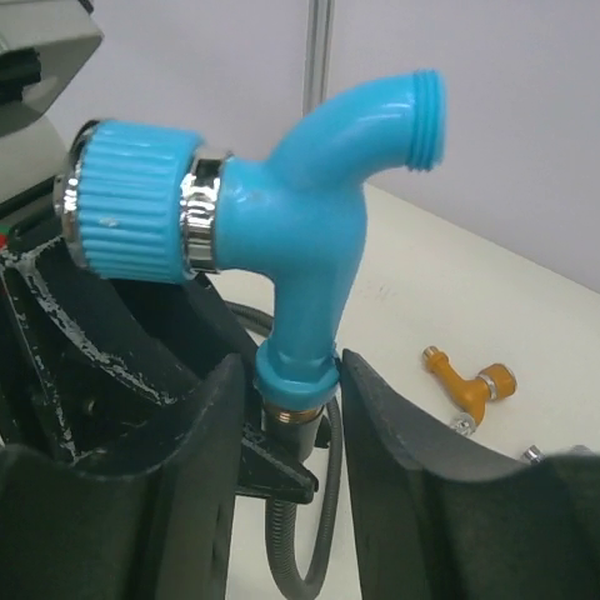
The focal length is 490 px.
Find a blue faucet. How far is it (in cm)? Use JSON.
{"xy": [158, 206], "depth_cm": 10.5}
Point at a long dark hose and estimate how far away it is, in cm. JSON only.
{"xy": [279, 513], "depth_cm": 18.4}
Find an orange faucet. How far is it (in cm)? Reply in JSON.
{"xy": [493, 384], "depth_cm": 53.8}
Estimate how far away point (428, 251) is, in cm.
76.0
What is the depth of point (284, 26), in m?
0.751
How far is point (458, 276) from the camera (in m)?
0.719
